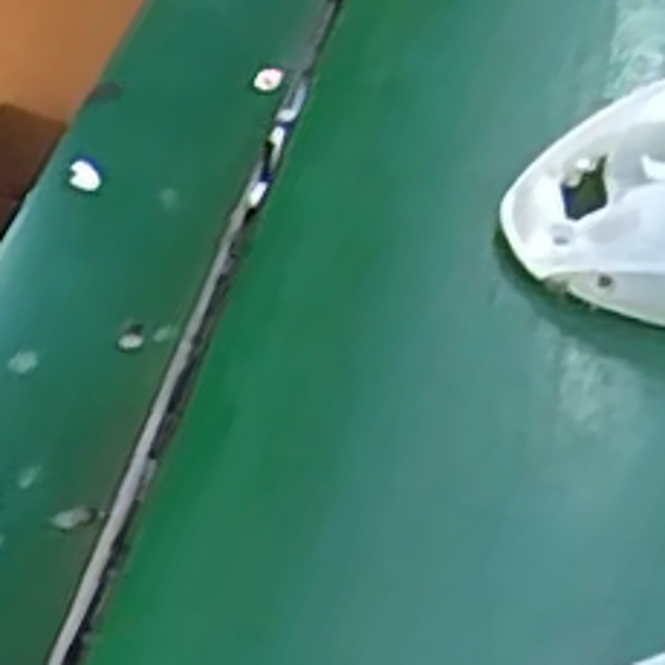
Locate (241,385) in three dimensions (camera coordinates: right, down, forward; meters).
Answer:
(-0.021, 0.012, 0.368)

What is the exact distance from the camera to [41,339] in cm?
35.9

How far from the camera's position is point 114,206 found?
0.39 metres

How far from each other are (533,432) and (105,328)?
0.315 feet

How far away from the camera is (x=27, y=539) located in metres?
0.32

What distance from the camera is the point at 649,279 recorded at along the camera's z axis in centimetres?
36.7

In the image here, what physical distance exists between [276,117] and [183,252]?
2.32 inches

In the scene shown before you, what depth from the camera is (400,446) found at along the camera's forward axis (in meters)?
0.35

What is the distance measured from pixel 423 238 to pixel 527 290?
3.0cm

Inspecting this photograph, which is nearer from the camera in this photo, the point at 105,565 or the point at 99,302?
the point at 105,565

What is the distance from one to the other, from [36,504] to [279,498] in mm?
53

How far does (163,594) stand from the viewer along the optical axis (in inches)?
12.90

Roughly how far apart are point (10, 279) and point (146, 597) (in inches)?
3.46

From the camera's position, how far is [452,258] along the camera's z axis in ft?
1.27

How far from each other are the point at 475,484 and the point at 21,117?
569 mm

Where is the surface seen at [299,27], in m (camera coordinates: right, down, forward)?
(-0.009, -0.084, 0.446)

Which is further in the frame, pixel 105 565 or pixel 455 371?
pixel 455 371

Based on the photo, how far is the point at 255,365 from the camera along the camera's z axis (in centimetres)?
37.3

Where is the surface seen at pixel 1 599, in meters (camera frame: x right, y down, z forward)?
(-0.062, 0.050, 0.309)

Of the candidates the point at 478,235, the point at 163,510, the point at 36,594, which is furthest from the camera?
the point at 478,235

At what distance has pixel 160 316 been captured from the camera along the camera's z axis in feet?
1.18

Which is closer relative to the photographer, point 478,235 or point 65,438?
point 65,438

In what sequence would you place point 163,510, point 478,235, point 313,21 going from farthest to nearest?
point 313,21 → point 478,235 → point 163,510
